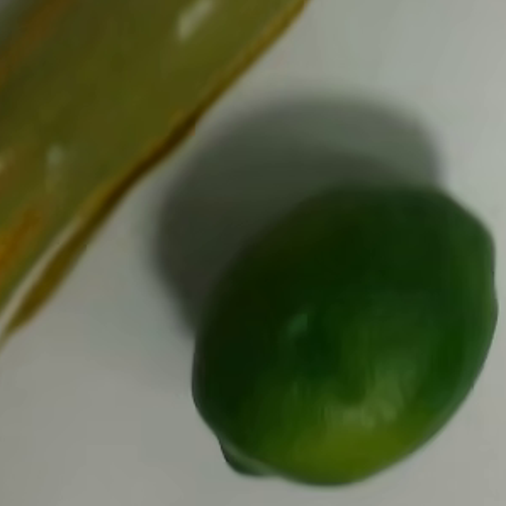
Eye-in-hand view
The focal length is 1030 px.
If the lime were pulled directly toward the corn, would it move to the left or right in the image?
Left.
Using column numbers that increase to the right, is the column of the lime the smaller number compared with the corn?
No.
